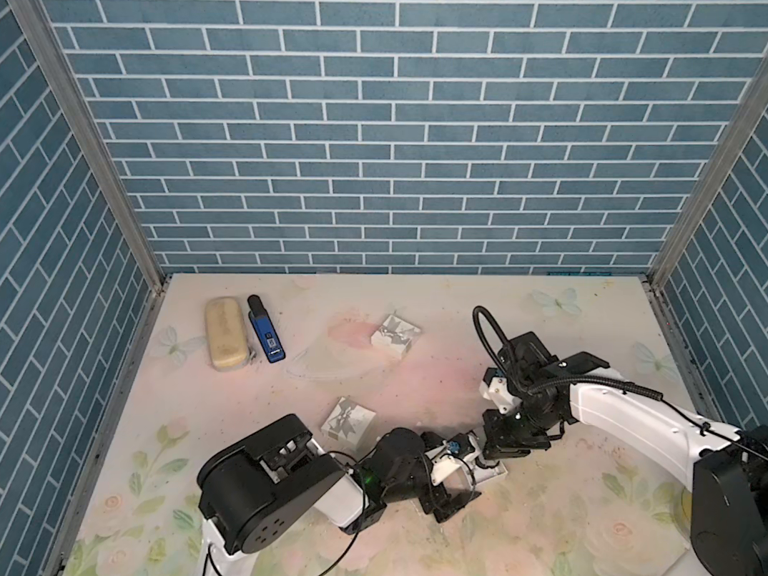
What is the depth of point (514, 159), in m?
1.030
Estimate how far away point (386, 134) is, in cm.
99.1
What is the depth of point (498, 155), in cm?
103.2
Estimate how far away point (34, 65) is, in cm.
84.9
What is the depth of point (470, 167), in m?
1.051
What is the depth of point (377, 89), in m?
0.924
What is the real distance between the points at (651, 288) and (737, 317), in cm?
27.8
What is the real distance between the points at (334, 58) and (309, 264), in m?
0.488
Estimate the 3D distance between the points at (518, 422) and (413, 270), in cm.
58.4
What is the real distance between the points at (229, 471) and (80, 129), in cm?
76.6
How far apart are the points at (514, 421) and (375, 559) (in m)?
0.317
